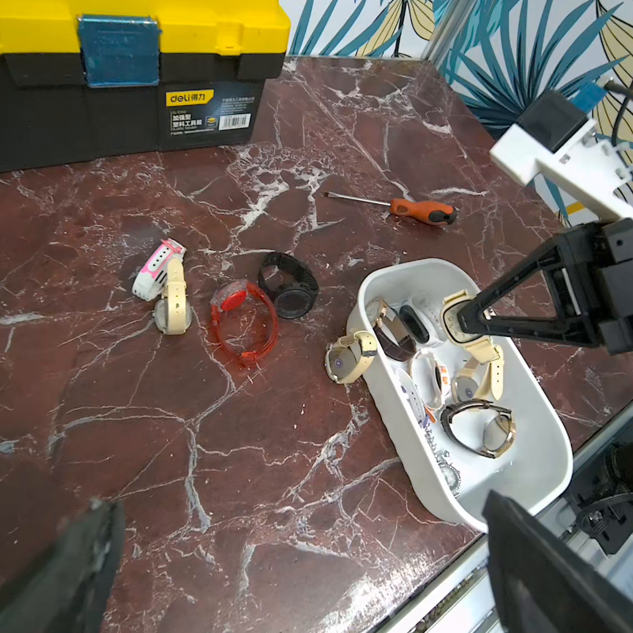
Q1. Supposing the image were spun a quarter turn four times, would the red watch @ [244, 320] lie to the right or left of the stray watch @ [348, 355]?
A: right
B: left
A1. B

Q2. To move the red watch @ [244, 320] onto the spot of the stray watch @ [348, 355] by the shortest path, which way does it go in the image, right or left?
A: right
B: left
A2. A

